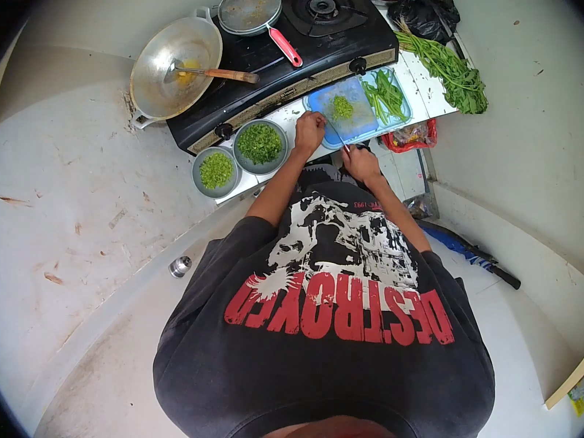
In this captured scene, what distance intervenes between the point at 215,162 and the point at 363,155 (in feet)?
1.49

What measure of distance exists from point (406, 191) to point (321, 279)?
4.695ft

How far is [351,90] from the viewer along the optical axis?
0.57 m

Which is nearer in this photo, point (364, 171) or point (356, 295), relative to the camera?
point (356, 295)

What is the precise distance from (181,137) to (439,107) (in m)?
0.83

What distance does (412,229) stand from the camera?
42.1 centimetres

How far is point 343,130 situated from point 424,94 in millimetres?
320

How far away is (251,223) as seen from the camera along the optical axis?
1.362 ft

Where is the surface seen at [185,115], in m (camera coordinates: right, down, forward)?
(-0.309, -0.300, 0.547)

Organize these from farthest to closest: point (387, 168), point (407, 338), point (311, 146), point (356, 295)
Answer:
1. point (387, 168)
2. point (311, 146)
3. point (356, 295)
4. point (407, 338)

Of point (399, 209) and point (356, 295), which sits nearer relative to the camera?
point (356, 295)

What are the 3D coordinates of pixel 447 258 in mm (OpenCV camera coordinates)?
(825, 201, 971)

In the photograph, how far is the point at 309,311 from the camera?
22.2cm

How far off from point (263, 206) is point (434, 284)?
333 millimetres

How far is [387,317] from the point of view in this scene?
0.21 meters

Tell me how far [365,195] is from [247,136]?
39.5 centimetres

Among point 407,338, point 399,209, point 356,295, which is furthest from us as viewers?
point 399,209

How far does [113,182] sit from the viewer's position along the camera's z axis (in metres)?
0.36

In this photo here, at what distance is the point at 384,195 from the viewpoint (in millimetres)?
490

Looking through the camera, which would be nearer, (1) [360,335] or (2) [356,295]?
(1) [360,335]

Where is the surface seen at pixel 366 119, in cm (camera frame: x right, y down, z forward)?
(21.5, -29.7, 59.0)

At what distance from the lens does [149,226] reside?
0.44 metres

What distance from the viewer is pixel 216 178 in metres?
0.70
